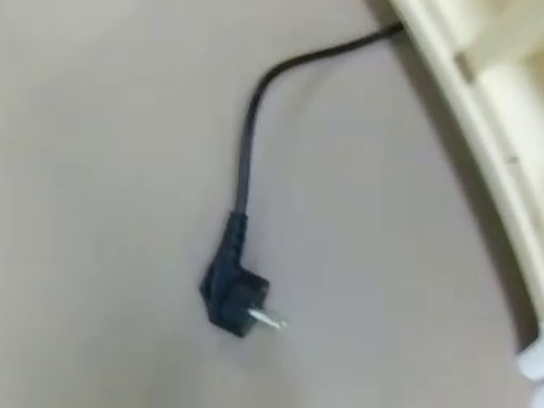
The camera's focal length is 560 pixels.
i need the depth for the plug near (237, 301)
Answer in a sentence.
The plug near (237, 301) sits about 30.0 centimetres away.
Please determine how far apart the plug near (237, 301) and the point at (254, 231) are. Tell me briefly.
Roughly 5.6 centimetres in a straight line.
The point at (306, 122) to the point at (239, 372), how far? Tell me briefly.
~16.4 centimetres
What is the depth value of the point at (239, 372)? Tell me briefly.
32.3 centimetres from the camera.
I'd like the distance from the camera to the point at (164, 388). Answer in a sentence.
It's roughly 31.3 centimetres from the lens.
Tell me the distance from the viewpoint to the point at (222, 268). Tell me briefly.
About 31.0 centimetres from the camera.
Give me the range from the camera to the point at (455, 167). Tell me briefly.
Looks like 37.8 centimetres.
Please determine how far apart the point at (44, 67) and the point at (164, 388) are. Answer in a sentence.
That's roughly 21.9 centimetres.
